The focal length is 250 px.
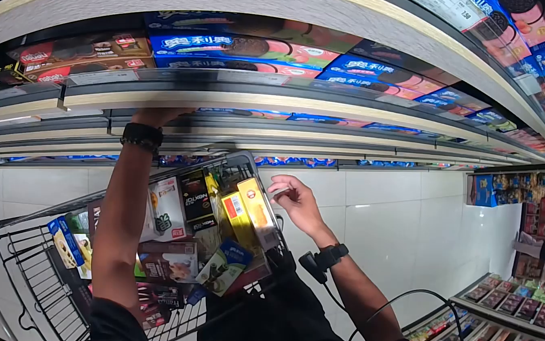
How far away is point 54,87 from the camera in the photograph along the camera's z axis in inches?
9.63

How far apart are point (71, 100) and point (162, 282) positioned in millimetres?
563

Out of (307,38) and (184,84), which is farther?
(184,84)

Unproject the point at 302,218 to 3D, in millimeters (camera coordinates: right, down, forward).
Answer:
(55, 87, 454)

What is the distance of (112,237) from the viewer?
26.8 centimetres

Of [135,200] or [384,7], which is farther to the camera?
[135,200]

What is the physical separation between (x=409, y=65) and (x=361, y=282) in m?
0.357

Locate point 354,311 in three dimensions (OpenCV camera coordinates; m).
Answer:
(0.156, 0.255, 0.387)

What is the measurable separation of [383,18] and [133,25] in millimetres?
215

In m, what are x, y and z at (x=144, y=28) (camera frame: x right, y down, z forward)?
(-0.119, -0.137, 0.187)

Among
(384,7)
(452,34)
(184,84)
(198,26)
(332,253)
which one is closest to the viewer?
(384,7)

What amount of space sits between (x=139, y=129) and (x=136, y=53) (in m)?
0.132

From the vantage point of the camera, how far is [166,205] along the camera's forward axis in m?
0.604

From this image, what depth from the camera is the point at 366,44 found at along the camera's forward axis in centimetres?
23.2

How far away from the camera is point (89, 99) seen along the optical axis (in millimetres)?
263

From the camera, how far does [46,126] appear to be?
1.406ft

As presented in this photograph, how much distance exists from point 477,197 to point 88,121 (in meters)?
2.883

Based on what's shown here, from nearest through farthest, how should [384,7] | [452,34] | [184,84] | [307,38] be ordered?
[384,7] → [452,34] → [307,38] → [184,84]

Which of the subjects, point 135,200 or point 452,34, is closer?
point 452,34

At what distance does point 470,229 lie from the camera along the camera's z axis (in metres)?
2.068

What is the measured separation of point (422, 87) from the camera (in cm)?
33.2

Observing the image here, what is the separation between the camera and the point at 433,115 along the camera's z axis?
1.441ft

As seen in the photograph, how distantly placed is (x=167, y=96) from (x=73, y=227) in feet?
1.915
